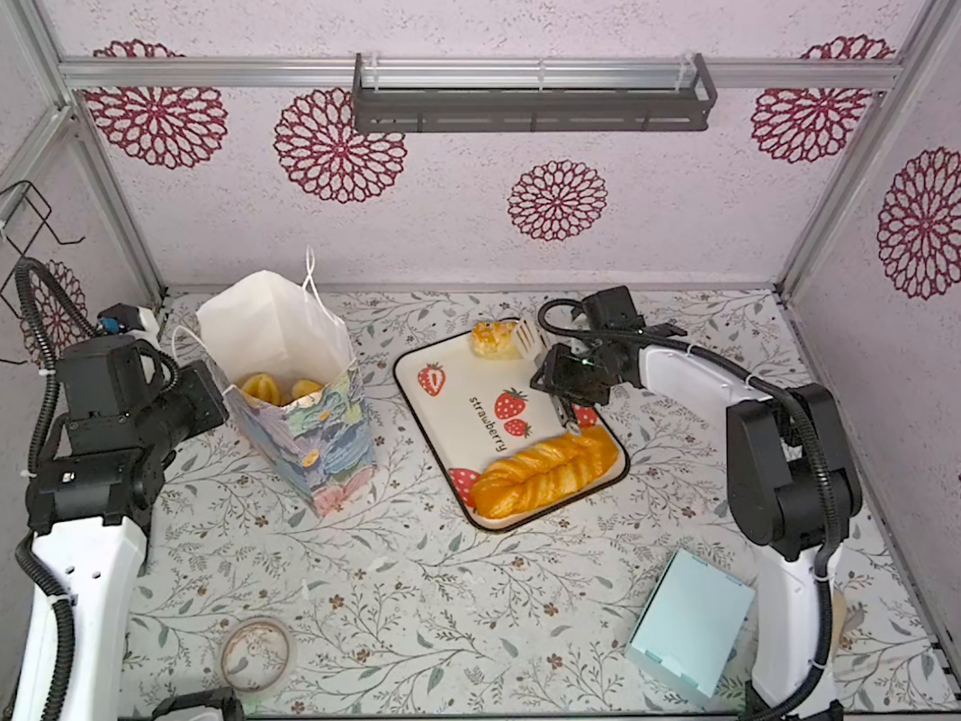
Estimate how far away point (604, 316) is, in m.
0.862
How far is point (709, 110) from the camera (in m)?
0.894
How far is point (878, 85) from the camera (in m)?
0.961
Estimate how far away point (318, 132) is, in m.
1.038
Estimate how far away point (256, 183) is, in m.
1.108
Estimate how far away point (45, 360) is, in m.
0.524
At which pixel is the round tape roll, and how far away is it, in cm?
(255, 654), 83.8 cm
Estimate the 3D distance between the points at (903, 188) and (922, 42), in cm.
19.7
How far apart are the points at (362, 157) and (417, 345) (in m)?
0.322
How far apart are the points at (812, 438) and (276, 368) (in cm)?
71.6
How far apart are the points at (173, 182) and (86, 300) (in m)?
0.235
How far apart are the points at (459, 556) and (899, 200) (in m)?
0.835
